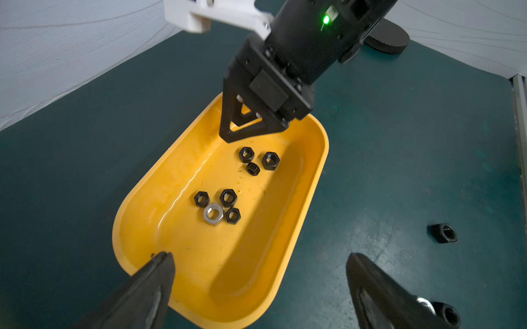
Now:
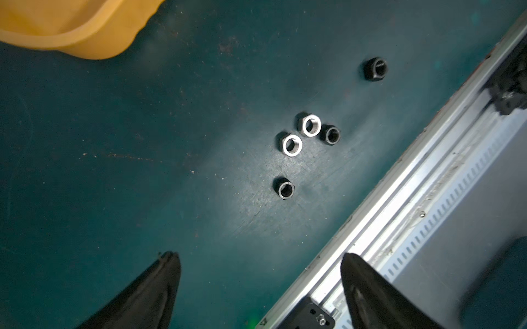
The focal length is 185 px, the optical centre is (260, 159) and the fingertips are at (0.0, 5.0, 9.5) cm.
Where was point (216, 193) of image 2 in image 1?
out of view
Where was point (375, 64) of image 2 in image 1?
[441, 228]
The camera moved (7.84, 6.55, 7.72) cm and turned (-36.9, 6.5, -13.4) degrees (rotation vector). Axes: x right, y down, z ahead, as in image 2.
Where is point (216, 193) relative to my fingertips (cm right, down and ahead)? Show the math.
In image 1: out of view, so can't triangulate
Depth ≈ 20.9 cm
Right of the camera ≈ -5.0 cm
Down from the camera ≈ 3.6 cm
From the fingertips = (right, down, depth) - fingertips = (-5.0, 3.6, 20.9) - (0.0, 5.0, 9.5) = (-5.0, -1.4, 11.4) cm
Would closing now pinch that exact spot? no
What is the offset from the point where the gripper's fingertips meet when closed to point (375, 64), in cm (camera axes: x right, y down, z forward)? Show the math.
In image 1: (441, 228)
Lens distortion: small, but non-square pixels can throw off triangulation
Depth ≈ 22.1 cm
Right of the camera ≈ 13.7 cm
Down from the camera ≈ -10.6 cm
From the fingertips = (right, down, depth) - fingertips = (13.7, -10.6, 22.1) - (0.0, 5.0, 9.5) = (13.7, -15.6, 12.6) cm
Would closing now pinch that exact spot? no
